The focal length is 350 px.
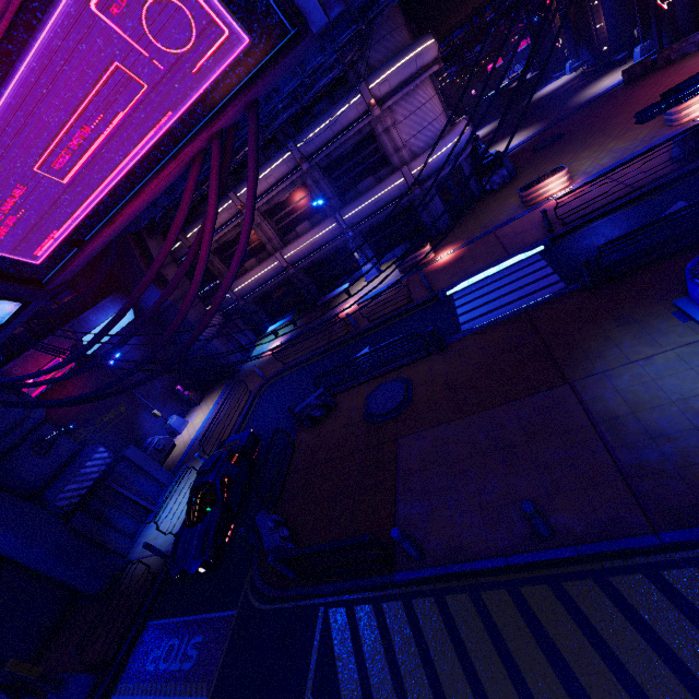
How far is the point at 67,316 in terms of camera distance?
19703 mm

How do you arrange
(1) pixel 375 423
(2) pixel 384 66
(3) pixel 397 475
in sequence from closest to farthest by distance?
(3) pixel 397 475, (1) pixel 375 423, (2) pixel 384 66

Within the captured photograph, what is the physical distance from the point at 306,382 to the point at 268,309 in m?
12.1

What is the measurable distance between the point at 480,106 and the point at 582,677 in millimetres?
68311

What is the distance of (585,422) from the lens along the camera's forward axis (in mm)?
7934

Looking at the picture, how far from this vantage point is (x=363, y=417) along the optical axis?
41.7ft

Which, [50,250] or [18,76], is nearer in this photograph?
[18,76]

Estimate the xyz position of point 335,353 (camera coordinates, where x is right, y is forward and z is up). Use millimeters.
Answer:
(-728, 18625, -204)

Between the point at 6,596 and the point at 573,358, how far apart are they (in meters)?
21.5

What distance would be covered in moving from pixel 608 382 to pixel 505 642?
5968 millimetres

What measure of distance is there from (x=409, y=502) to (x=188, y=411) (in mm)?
20472

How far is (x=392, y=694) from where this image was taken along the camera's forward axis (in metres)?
6.42

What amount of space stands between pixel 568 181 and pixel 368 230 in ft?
37.5

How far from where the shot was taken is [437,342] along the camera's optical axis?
1277cm

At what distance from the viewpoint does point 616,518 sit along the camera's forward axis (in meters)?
6.30

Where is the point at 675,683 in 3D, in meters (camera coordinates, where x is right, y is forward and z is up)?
(4.43, 4.75, -4.54)

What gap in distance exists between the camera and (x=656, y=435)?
6926 millimetres

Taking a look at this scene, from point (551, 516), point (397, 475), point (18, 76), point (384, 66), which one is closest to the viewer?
point (18, 76)

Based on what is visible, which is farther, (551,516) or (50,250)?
(551,516)

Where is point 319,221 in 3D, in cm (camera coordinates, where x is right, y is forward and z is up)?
(-201, 2334, 857)

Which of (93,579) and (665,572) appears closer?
(665,572)

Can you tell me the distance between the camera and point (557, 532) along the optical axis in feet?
21.9

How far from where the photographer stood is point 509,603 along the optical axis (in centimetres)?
643
